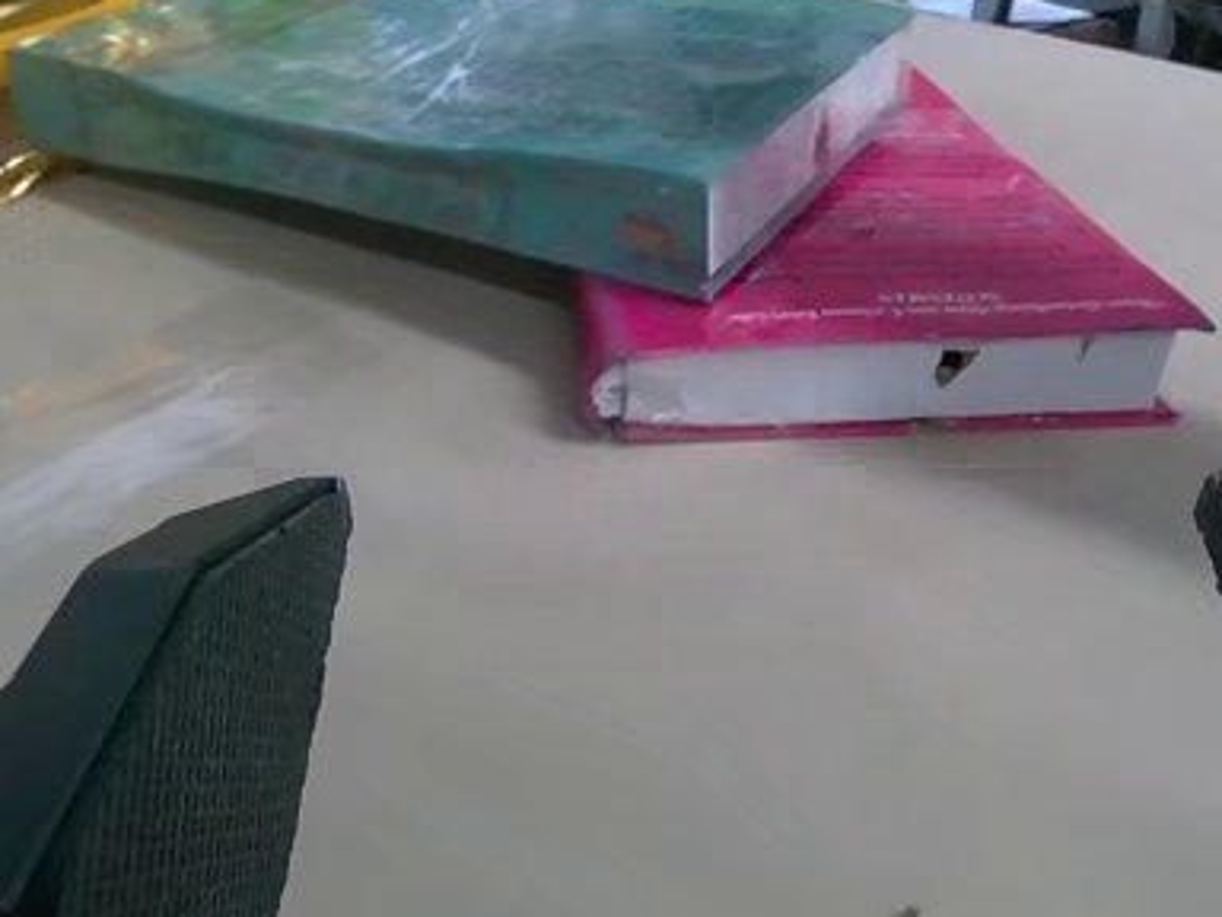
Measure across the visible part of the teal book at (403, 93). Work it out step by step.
Actual span ≈ 25.1 cm
Opposite edges: (35, 40), (847, 158)
Apparent span = √((847 - 35)² + (158 - 40)²) = 821 px
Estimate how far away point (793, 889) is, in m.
0.19
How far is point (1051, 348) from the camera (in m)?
0.31
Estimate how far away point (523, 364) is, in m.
0.32
